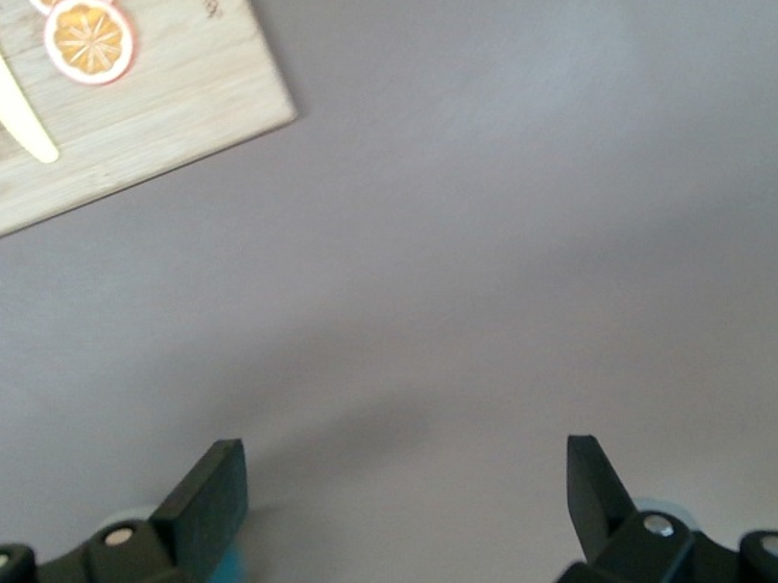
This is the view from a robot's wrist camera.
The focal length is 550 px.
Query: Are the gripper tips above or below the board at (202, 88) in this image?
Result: below
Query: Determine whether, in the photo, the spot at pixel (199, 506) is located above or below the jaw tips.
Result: below
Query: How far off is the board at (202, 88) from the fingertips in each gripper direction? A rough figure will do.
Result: 0.16 meters left; 0.15 meters up; 0.25 meters forward
